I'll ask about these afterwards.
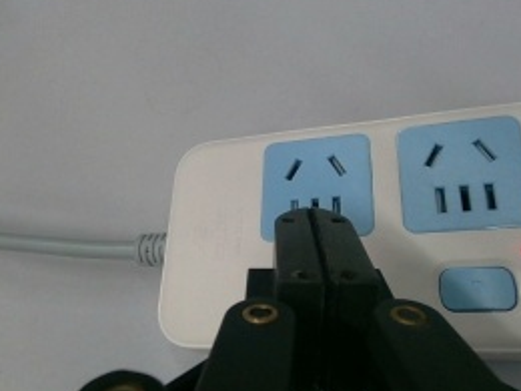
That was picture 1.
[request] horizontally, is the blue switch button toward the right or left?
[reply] Right.
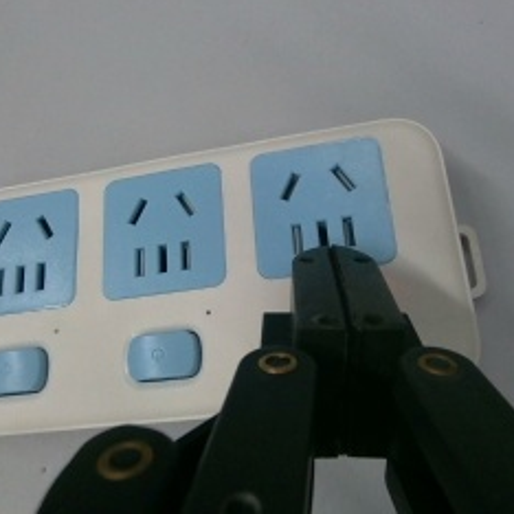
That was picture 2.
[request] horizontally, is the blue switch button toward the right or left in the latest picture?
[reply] Left.
